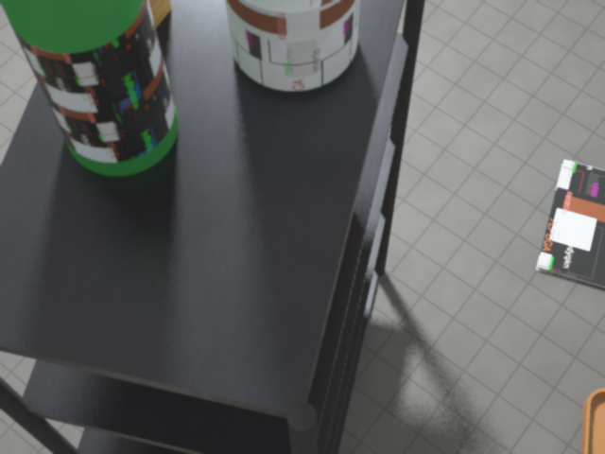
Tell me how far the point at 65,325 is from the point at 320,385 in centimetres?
20.2

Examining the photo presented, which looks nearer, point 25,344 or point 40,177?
point 25,344

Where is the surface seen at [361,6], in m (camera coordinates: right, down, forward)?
(0.035, -0.132, 0.564)

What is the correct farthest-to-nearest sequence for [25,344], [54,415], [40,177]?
1. [54,415]
2. [40,177]
3. [25,344]

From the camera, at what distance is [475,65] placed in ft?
4.273

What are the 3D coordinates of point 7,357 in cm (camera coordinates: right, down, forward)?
(-35.5, 15.7, 113.1)

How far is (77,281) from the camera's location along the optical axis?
490 millimetres

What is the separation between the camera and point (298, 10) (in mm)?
469

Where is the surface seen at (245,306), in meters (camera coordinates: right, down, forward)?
(-0.029, 0.041, 0.482)

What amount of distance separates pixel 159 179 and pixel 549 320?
2.433 feet

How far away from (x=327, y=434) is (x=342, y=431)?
31.9 centimetres

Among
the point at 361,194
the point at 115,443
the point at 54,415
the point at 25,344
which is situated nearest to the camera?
the point at 25,344

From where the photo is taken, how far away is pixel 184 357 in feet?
1.543

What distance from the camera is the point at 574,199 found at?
119.8cm

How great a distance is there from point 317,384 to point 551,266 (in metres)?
0.616

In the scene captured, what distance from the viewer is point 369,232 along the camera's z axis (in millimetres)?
840

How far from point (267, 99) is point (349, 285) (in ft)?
0.558

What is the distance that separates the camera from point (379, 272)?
115.7 centimetres

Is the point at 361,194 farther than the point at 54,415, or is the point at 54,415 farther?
the point at 361,194

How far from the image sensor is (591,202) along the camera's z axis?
1195 mm

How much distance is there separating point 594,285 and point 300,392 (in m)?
0.782

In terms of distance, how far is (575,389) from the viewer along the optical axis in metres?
1.101
